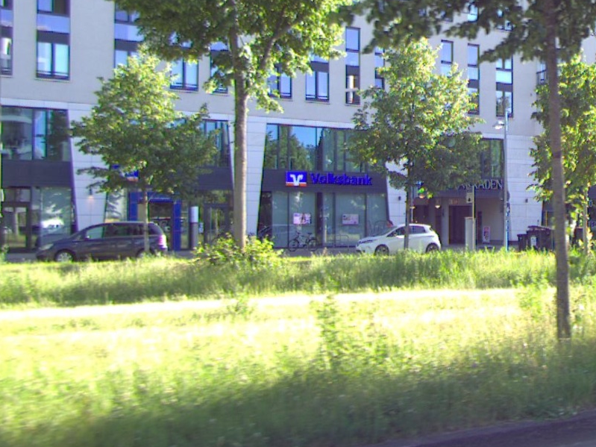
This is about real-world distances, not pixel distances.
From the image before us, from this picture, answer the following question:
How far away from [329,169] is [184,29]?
2685 centimetres

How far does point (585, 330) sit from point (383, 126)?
2267 cm

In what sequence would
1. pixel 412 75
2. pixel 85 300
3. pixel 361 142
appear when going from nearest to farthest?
pixel 85 300 → pixel 412 75 → pixel 361 142

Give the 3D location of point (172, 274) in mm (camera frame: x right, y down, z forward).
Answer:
(-2296, 934, 14908)

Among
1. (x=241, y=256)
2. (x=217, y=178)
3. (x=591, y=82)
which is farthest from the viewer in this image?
(x=217, y=178)

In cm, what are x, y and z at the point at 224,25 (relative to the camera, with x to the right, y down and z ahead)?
(-154, -418, 1673)

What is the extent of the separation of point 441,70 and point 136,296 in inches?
814

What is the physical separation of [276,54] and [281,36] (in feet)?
3.31

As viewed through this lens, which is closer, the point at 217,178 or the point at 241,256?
the point at 241,256

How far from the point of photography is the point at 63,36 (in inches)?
1569

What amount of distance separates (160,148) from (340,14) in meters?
21.2

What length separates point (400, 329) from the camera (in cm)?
689

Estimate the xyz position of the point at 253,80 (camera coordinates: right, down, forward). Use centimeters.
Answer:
(-92, -306, 1676)

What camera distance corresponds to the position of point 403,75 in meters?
30.3

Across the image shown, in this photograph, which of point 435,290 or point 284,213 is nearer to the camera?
point 435,290

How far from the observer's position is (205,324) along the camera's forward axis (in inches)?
373

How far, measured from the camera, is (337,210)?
4468 centimetres

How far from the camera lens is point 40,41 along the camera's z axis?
39.6m

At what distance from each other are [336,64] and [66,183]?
15894mm

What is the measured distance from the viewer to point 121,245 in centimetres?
2948

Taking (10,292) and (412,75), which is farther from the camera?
(412,75)

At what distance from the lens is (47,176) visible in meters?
39.7

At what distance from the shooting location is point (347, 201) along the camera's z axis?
147ft
